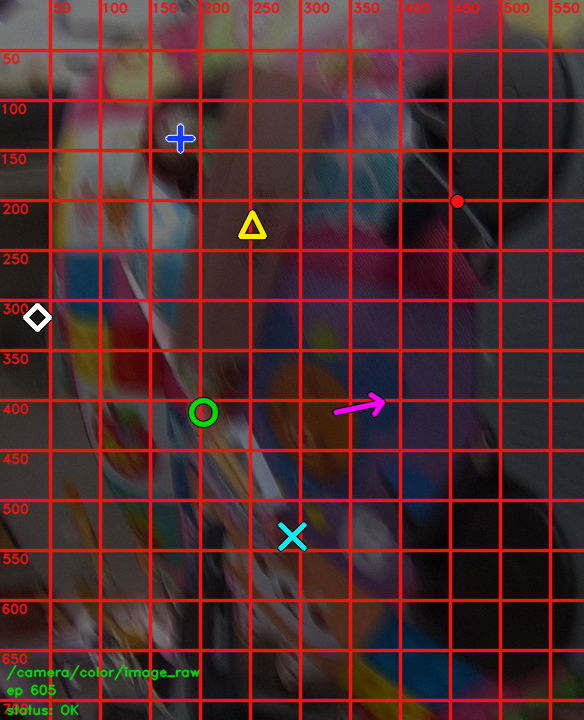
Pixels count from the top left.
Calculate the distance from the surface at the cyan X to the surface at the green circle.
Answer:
141 mm
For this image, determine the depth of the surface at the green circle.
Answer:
308 mm
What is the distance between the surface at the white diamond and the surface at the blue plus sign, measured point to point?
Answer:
1076 mm
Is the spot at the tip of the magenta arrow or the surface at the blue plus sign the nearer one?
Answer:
the spot at the tip of the magenta arrow
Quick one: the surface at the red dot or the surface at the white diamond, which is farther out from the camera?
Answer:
the surface at the white diamond
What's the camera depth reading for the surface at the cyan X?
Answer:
253 mm
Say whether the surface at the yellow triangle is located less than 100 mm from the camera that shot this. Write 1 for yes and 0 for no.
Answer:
0
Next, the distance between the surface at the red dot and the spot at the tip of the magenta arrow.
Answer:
124 mm
